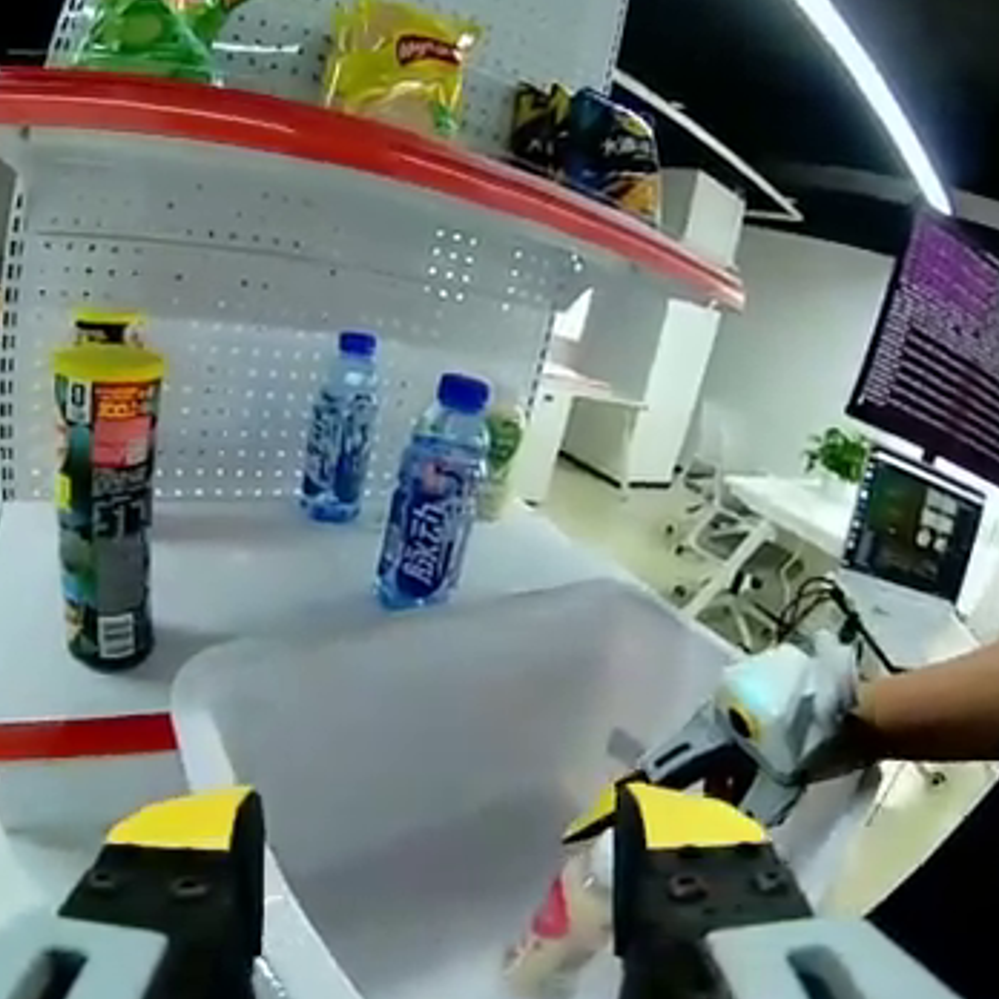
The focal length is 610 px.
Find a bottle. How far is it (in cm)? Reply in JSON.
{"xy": [446, 460], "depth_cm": 46.4}
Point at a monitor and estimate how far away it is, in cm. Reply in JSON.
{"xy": [917, 523], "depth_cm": 81.8}
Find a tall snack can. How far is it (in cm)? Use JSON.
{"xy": [107, 383], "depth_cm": 28.7}
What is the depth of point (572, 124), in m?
0.576
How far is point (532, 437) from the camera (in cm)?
354.1
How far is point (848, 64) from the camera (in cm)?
142.5
